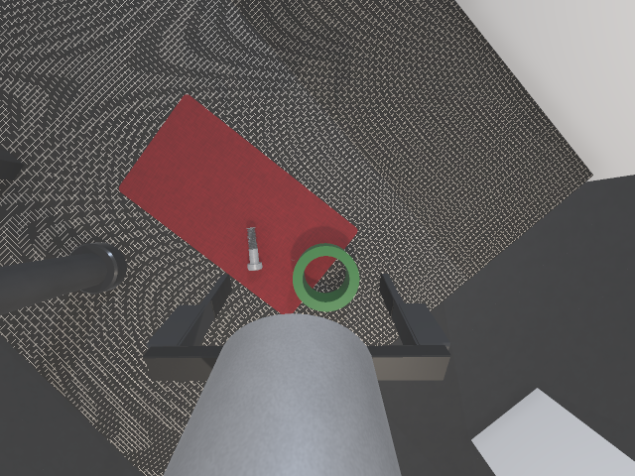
The estimated distance from the bolt at (253, 251) to the surface at (68, 29) is 492mm.
Relative to the camera, the bolt at (253, 251) sits at a depth of 390mm.
Comparing the surface at (461, 327) and the surface at (68, 29), the more distant object is the surface at (461, 327).
In this image, the depth of the surface at (222, 215) is roughly 405mm.
From the lens, the surface at (487, 133) is about 395mm away.
Comparing the surface at (468, 447) with the surface at (436, 288), the object at greater depth is the surface at (468, 447).
